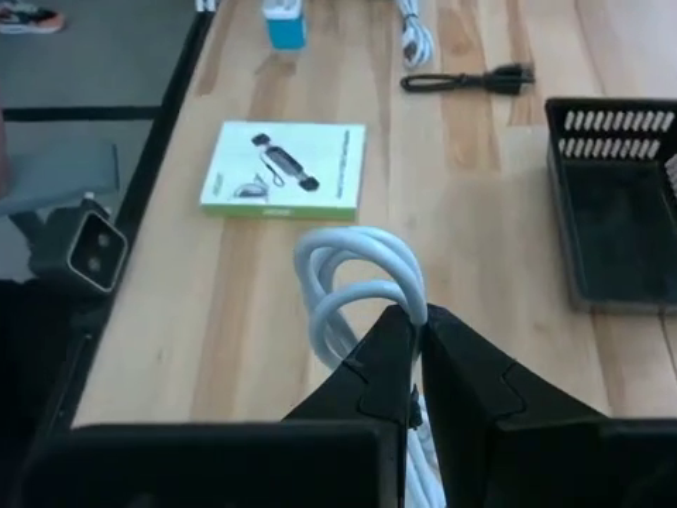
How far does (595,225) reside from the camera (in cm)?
31.0

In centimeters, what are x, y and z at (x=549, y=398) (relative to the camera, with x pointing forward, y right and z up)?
(6.2, 2.9, -2.0)

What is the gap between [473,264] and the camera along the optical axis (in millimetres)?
310

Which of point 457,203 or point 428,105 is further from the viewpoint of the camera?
point 428,105

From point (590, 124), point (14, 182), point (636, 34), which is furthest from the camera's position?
point (14, 182)

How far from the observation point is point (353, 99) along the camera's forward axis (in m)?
0.40

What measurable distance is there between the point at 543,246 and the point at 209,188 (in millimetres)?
245

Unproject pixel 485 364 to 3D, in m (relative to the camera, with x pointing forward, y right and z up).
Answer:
(0.073, 0.024, -0.018)

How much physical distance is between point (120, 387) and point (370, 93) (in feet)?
0.97

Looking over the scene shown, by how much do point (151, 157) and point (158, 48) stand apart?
5.518 ft

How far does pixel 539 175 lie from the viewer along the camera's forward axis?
13.39 inches

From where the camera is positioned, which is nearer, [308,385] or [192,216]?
[308,385]

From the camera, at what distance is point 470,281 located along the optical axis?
30.4 cm

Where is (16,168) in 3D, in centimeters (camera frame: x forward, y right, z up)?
(69.4, -45.7, 12.2)

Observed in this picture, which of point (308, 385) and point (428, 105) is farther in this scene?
point (428, 105)

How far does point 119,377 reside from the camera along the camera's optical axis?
0.30 metres

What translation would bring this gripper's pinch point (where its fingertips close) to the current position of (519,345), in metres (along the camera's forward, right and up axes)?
(0.171, 0.093, -0.039)

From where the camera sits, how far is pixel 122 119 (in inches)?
64.78

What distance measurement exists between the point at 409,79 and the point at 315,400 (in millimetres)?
384

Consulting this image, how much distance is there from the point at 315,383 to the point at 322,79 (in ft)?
0.90

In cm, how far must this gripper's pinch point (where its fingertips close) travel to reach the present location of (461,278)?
20.7

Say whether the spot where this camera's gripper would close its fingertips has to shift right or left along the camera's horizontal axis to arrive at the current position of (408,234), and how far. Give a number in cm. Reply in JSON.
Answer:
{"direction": "right", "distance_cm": 3.0}

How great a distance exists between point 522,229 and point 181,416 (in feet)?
0.84

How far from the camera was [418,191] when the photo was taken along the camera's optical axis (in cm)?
34.6

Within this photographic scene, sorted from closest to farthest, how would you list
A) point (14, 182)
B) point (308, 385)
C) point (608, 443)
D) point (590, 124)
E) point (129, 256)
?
point (608, 443)
point (308, 385)
point (590, 124)
point (129, 256)
point (14, 182)

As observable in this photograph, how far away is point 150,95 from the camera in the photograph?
1.69 meters

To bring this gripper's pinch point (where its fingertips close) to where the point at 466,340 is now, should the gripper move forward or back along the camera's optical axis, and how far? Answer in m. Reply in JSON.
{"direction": "back", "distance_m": 0.025}
